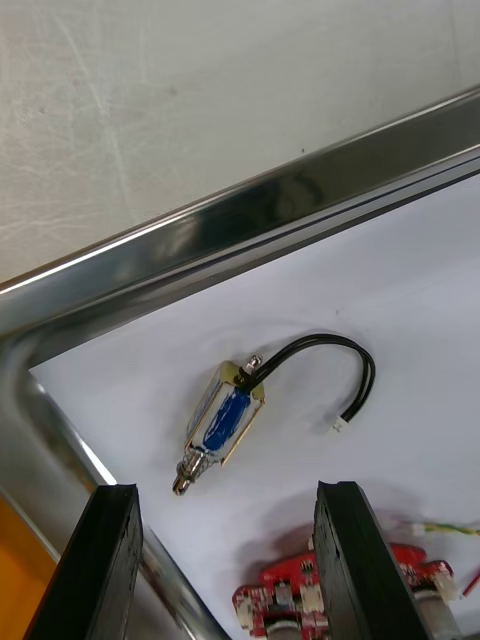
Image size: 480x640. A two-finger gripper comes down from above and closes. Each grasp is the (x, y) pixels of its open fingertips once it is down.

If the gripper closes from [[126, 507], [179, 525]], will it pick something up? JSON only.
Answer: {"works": false, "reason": "misses"}

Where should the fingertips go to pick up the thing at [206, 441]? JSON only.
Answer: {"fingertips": [[164, 398], [264, 444]]}

